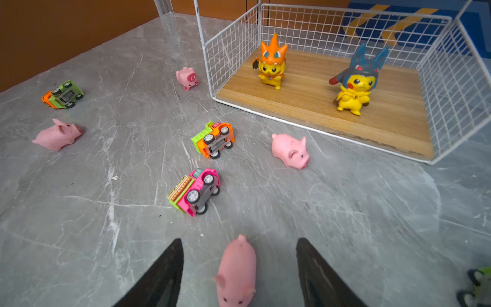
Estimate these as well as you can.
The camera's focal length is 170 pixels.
A gripper closing on the pink car near (198, 186) needs an opening of about 0.03 metres.
Between the pink car near (198, 186) and the green car near (60, 98), the greater distance from the camera belongs to the green car.
Going straight from the green car near (60, 98) to the pink pig near (234, 280) covers 0.39 metres.
The pink pig near (234, 280) sits 0.13 metres from the camera.
